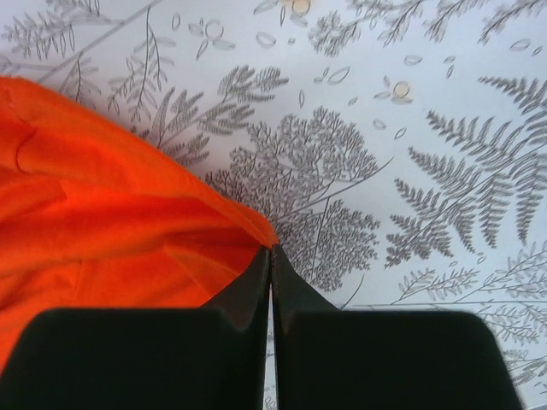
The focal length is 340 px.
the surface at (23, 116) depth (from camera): 15.9 cm
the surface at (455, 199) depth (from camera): 18.6 cm
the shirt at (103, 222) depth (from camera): 17.7 cm
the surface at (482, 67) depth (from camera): 16.3 cm
